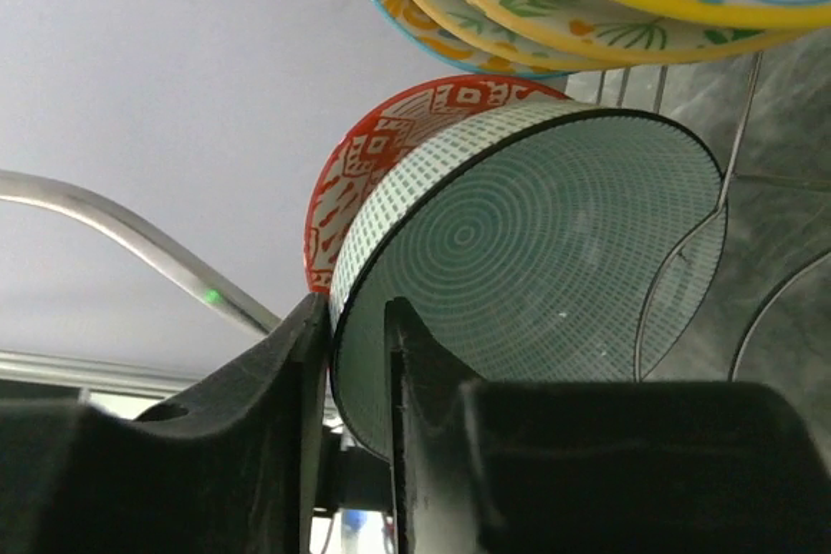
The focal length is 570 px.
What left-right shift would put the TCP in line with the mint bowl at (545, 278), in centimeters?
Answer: 5.7 right
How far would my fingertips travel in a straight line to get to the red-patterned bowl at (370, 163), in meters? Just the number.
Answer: 0.064
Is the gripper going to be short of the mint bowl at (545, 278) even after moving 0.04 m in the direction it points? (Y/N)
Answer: N
